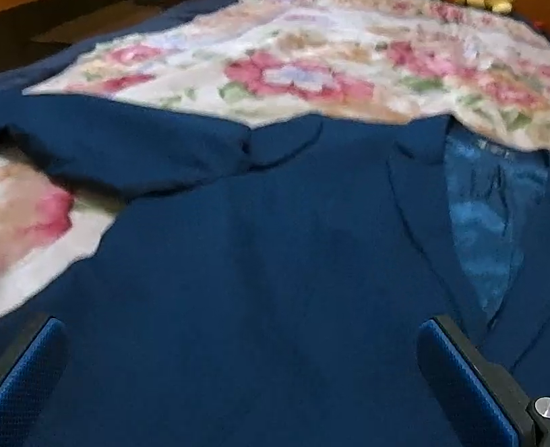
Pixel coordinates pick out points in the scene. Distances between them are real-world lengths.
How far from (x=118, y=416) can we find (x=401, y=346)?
11.7 centimetres

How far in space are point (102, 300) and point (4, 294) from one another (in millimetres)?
54

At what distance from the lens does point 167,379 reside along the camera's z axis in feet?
0.50

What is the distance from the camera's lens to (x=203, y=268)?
20.1 cm

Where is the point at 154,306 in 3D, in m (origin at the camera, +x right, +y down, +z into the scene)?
(-0.053, 0.037, 0.181)

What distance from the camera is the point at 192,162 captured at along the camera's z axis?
0.26 m

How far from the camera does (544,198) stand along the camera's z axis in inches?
10.61

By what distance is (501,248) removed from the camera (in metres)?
0.23

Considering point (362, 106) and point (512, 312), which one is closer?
point (512, 312)

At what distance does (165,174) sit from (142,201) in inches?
1.02

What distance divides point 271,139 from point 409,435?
21.5cm

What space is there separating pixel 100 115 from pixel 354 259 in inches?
7.74

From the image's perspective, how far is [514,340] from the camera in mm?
176

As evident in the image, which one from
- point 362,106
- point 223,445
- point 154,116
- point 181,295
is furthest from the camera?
point 362,106

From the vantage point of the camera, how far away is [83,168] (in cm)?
24.5

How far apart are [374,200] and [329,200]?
0.092 ft

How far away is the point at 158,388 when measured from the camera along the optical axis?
0.15 meters

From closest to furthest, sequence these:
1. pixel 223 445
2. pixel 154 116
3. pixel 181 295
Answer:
pixel 223 445 → pixel 181 295 → pixel 154 116

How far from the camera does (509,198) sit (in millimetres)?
271

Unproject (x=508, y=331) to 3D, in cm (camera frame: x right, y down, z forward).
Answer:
(11.4, 5.4, 18.1)

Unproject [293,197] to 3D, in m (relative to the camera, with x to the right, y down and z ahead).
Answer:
(0.011, -0.015, 0.250)

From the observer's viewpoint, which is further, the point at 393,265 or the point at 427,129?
the point at 427,129
